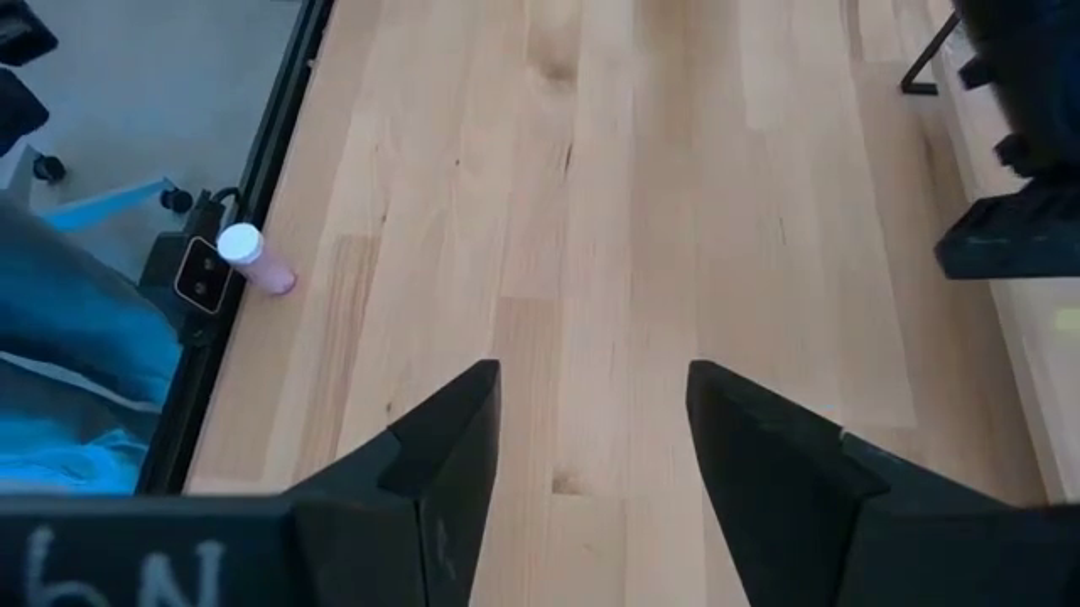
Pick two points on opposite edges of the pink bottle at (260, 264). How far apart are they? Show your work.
Actual size ≈ 6.1 cm
Endpoints: (225, 229), (286, 290)
Size in the image = √((286 - 225)² + (290 - 229)²) = 86 px
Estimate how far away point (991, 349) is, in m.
0.368
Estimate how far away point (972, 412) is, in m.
0.352
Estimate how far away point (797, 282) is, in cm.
39.1
